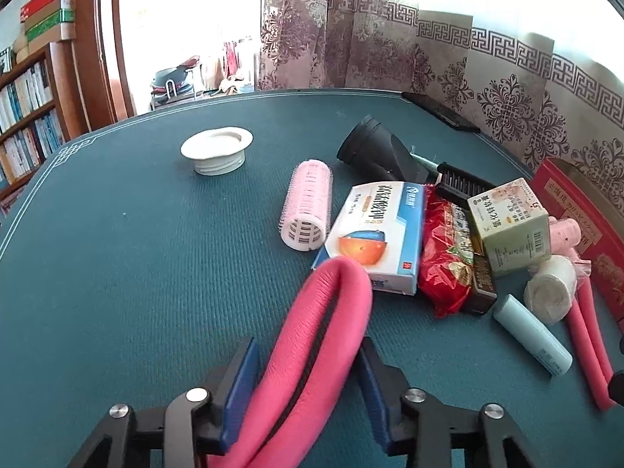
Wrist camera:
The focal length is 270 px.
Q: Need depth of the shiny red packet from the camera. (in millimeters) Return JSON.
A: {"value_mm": 137}
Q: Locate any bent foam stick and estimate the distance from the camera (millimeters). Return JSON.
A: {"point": [303, 351], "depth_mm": 113}
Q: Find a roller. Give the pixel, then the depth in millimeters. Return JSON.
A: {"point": [307, 206], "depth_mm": 157}
